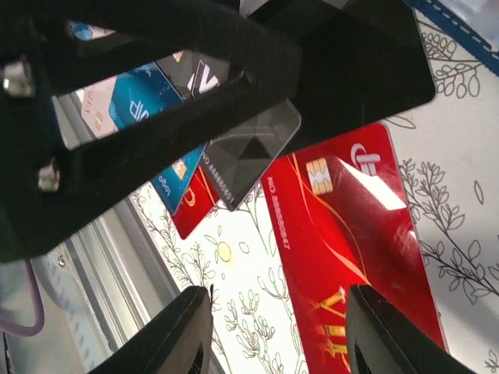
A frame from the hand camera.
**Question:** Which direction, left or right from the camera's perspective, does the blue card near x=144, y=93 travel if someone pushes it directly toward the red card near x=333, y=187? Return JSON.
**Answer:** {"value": "right"}

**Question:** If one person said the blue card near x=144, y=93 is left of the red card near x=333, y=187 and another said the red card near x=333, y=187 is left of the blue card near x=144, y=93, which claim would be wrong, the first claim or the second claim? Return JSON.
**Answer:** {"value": "the second claim"}

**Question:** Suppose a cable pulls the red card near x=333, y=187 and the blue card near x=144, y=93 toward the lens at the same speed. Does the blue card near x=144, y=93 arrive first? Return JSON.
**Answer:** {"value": "no"}

